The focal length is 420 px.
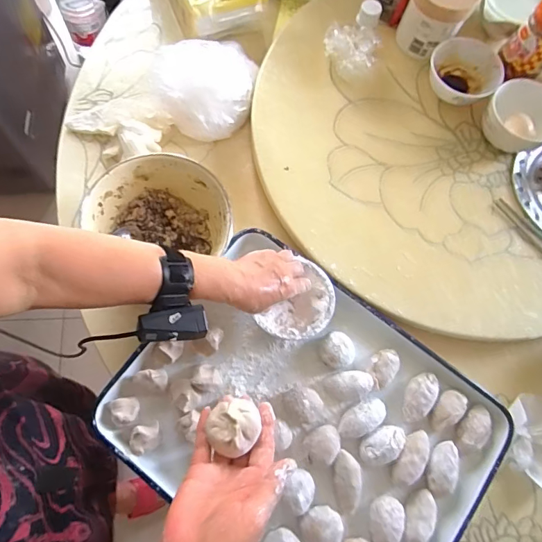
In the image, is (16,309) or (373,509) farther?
(373,509)

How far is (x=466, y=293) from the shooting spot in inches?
24.57

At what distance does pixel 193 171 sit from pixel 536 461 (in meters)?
0.62

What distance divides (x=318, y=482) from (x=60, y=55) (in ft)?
5.48

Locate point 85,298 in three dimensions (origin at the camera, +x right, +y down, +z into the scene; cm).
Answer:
(-17.4, 2.6, 38.7)

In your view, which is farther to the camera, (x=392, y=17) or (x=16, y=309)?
(x=392, y=17)

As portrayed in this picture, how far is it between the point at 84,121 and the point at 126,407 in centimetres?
46.5

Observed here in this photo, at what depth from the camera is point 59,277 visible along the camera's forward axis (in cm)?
35.9

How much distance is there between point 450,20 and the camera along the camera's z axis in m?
0.68

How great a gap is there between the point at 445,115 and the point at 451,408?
46.3cm

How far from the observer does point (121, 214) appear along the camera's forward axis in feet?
2.06

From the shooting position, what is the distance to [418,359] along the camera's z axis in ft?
2.04

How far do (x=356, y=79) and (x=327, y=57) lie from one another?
0.208ft

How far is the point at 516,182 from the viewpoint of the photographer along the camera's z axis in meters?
0.69

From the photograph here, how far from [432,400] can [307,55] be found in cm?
58.1

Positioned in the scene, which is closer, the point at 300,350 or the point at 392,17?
the point at 300,350

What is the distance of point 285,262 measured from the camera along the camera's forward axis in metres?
0.56

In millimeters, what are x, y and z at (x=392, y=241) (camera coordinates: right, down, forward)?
(178, -43, 642)

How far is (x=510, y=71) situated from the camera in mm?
720

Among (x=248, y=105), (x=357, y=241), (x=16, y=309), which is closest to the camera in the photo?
(x=16, y=309)

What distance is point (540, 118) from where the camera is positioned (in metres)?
0.66

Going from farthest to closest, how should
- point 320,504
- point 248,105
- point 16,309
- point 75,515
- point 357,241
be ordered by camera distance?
point 248,105 → point 357,241 → point 320,504 → point 75,515 → point 16,309

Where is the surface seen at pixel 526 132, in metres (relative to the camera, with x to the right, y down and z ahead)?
(0.385, -0.210, 0.672)
